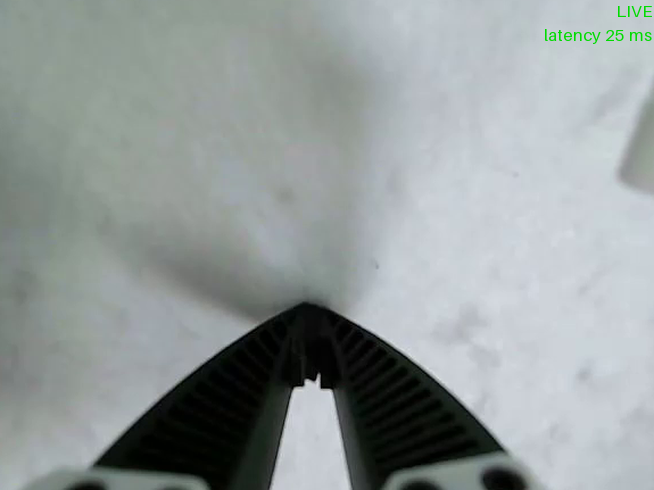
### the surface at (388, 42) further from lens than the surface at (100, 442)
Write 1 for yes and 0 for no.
0

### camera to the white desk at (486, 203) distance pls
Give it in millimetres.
130

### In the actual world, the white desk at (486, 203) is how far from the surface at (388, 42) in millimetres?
47

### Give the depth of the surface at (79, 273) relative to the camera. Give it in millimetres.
142

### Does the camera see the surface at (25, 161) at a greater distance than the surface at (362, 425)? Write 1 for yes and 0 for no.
1

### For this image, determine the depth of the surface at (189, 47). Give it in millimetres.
112

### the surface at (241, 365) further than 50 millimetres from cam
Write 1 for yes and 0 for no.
1

